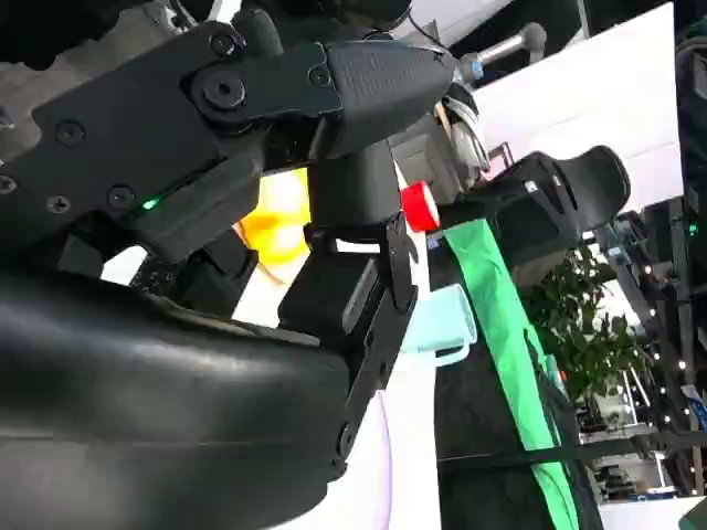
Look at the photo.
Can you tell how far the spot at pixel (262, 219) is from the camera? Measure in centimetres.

34.8 cm.

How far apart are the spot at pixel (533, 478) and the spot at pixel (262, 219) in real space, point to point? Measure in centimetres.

83.5 cm.

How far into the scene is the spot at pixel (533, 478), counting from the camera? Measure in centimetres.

87.3 cm.

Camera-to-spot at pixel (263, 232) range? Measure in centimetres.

35.0 cm.

